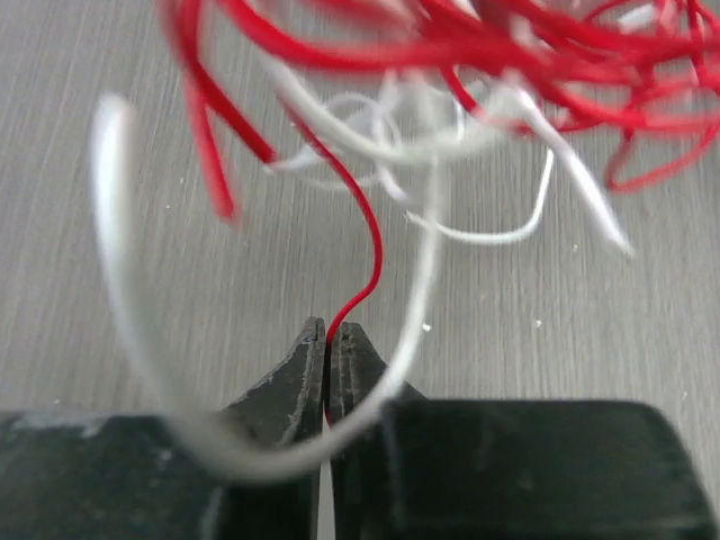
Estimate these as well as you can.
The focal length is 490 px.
the spot at (513, 369) range from camera:
11 inches
the spot at (19, 254) distance to camera:
14 inches
the spot at (642, 233) camera distance:
11 inches
